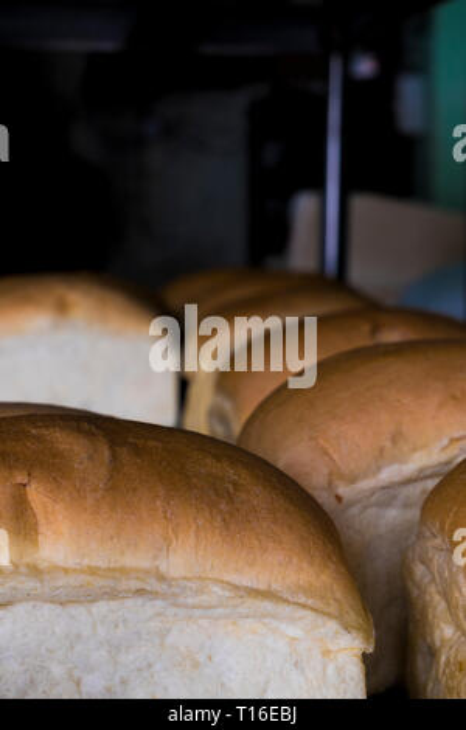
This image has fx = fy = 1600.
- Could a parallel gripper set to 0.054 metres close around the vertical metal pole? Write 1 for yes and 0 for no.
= 1
